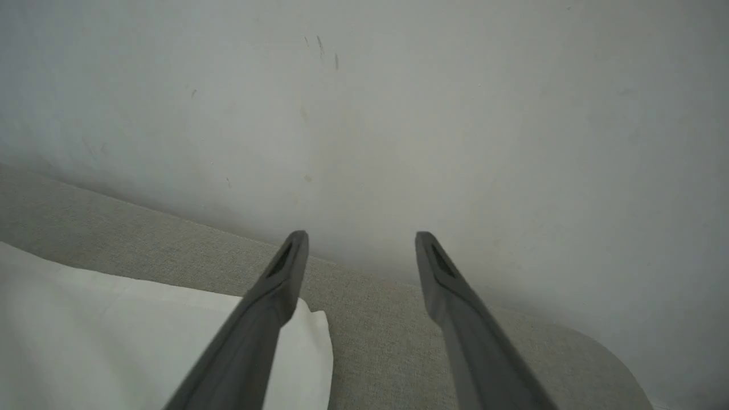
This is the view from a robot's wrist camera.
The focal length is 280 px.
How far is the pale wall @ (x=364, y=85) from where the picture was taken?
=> approximately 0.290 meters
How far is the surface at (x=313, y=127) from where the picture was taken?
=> approximately 0.333 meters
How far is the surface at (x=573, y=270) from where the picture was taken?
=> approximately 0.368 meters
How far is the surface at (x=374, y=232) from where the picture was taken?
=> approximately 0.410 meters
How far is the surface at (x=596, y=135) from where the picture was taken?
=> approximately 0.265 meters
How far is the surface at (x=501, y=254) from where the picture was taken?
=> approximately 0.380 meters
